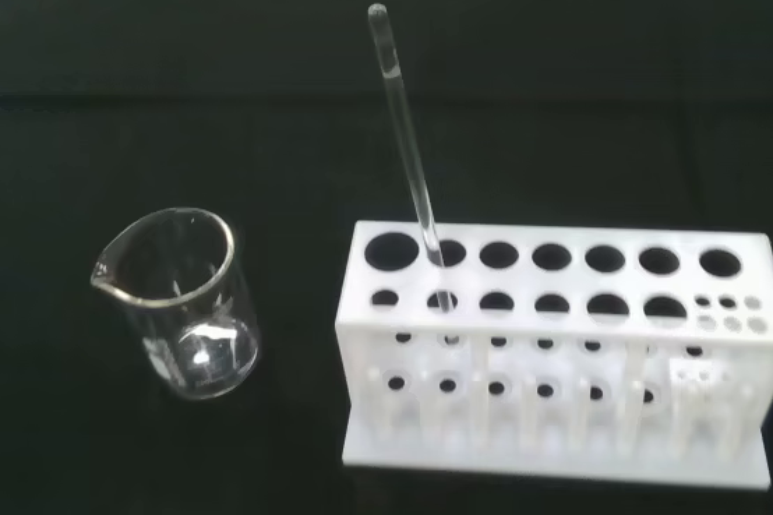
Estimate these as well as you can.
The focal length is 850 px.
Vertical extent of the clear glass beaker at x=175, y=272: 3.8 in
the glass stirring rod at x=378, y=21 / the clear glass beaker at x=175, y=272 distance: 9.1 in
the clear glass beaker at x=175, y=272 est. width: 2.4 in
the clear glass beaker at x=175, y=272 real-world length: 4.4 in
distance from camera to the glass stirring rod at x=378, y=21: 14.0 in
